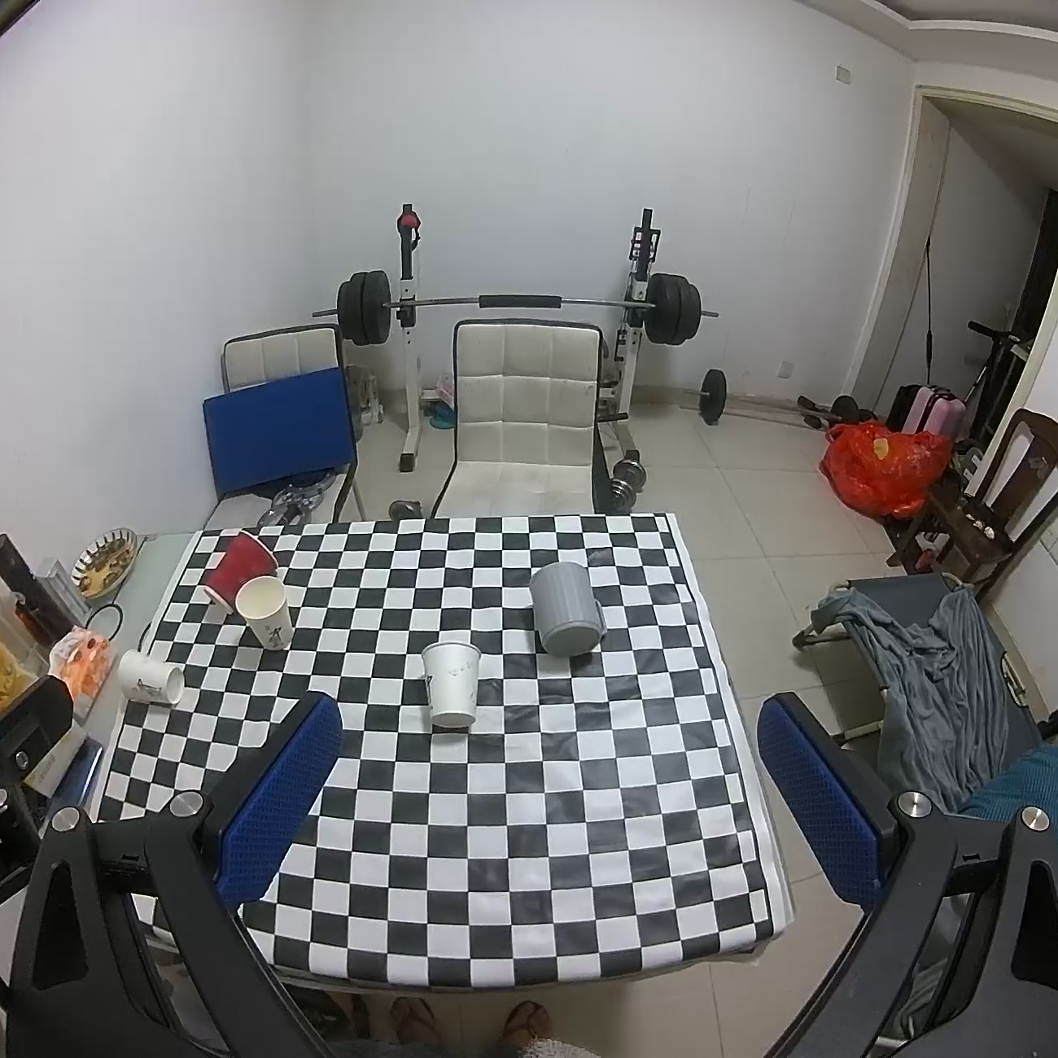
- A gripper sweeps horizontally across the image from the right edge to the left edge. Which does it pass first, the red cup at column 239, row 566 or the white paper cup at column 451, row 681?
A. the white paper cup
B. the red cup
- A.
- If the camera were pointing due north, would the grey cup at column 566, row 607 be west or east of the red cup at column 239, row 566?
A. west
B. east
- B.
